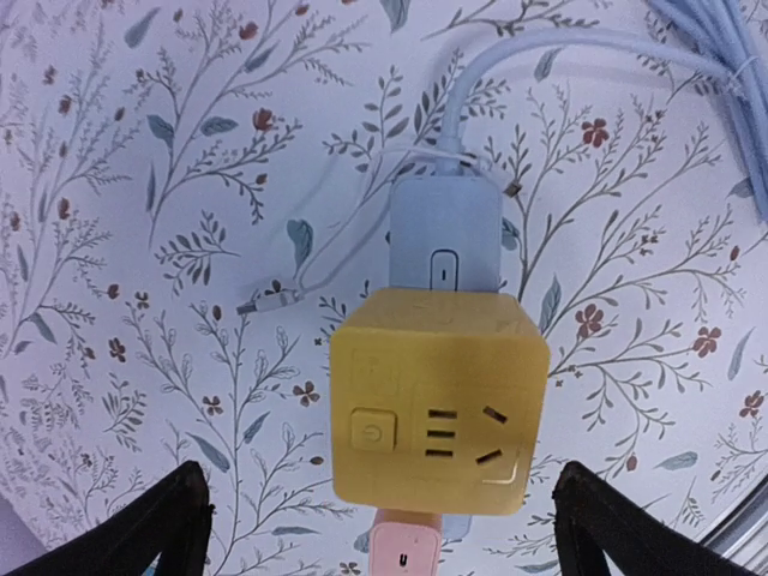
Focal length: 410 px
Query: Quick one: lateral offset from the jaws to the yellow cube plug at (x=438, y=401)?
Result: 1.5 cm to the right
Query: Teleop check: in the wrist view, should I jog up or down to line up with the pink plug at (x=403, y=546), and how far?
A: 6.1 cm up
B: 6.1 cm down
Result: B
Query: Estimate how much forward motion is left before the fingertips draw even with the yellow cube plug at (x=438, y=401).
A: 2.0 cm
B: 4.3 cm
Result: A
Query: Would the gripper still be short of the grey power strip at (x=445, y=240) after advancing 4 cm in the direction it points?
A: No
B: Yes
Result: B
Query: What planar nudge makes the fingers point straight at the grey power strip at (x=445, y=240)?
A: 2.5 cm to the left, 3.6 cm down
B: 2.5 cm to the left, 3.6 cm up
C: 2.5 cm to the right, 3.6 cm down
D: 2.5 cm to the right, 3.6 cm up
Result: D
Query: Give me the depth of the pink plug at (x=403, y=546).
A: 13.4 cm
B: 7.2 cm
Result: A
Query: lateral delta fingertips to the pink plug at (x=403, y=546)
Result: 0.9 cm to the right
